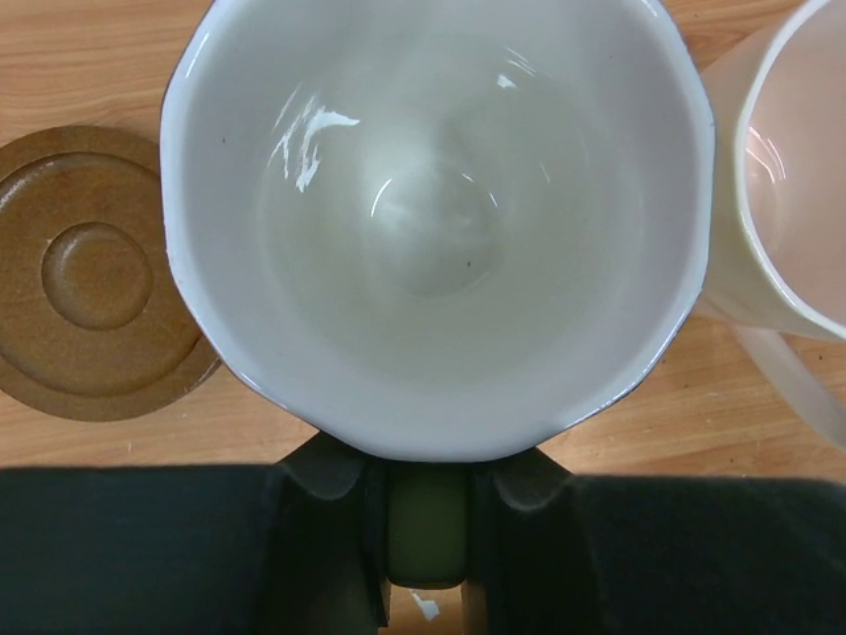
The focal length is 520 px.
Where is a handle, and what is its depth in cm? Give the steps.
Location: (807, 396)
Edge pixels: (782, 395), (809, 370)
Apparent span = sqrt((809 - 782)^2 + (395 - 370)^2) = 37 px
Physical span ≈ 1.6 cm
Depth = focal length * physical span / apparent span = 520 * 1.6 / 37 = 22.5 cm
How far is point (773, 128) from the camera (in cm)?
19.5
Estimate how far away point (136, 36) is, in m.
0.19
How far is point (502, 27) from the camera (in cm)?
9.5
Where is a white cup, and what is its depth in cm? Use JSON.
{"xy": [439, 204], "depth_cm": 12.0}
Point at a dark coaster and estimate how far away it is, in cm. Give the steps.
Location: (103, 344)
Edge pixels: (109, 130), (109, 420)
Apparent span = 420 - 130 = 290 px
Physical span ≈ 10.8 cm
Depth = focal length * physical span / apparent span = 520 * 10.8 / 290 = 19.4 cm
